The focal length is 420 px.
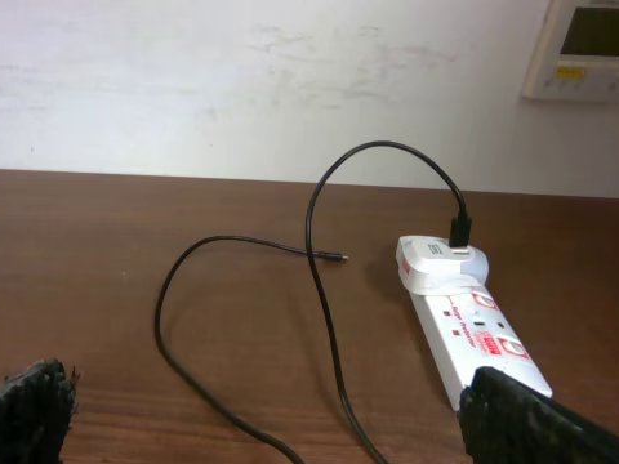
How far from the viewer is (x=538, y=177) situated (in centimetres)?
65.1

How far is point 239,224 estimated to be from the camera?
49.9cm

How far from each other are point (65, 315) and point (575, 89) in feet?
2.181

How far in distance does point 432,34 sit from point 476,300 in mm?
356

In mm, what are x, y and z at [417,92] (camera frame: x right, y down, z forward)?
(143, -188, 577)

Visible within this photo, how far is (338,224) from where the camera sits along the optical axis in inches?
20.48

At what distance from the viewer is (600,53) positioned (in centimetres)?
56.4

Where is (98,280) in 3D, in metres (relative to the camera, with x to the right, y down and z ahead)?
(-0.202, 0.046, 0.383)

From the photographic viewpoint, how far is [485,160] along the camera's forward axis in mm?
632

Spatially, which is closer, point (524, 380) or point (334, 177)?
point (524, 380)

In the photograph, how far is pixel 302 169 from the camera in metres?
0.620

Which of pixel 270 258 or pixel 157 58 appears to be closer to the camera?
pixel 270 258

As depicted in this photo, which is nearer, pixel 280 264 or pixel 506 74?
pixel 280 264

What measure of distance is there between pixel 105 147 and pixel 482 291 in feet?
1.709

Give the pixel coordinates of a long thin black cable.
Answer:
(308, 230)

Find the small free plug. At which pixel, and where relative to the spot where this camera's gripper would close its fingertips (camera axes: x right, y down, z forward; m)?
(342, 257), offset (0.043, -0.008, 0.360)

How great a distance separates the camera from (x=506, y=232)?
541mm

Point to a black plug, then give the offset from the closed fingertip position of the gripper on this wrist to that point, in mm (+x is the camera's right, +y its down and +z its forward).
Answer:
[459, 235], offset (140, -32, 286)

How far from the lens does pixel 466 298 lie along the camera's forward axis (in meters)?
0.366

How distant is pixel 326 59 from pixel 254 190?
0.649 feet
